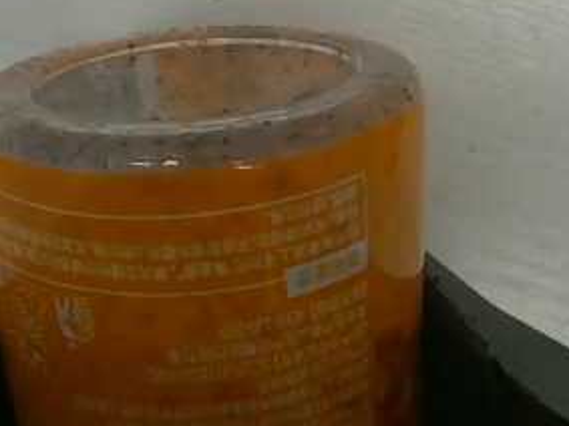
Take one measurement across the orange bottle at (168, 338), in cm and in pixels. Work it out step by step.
True size ≈ 5.8 cm
Edges: (1, 338), (419, 338)
Size in pixels = 419 - 1 = 418 px
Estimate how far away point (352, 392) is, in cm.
10.2
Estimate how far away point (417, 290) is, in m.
0.114
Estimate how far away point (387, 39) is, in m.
0.160
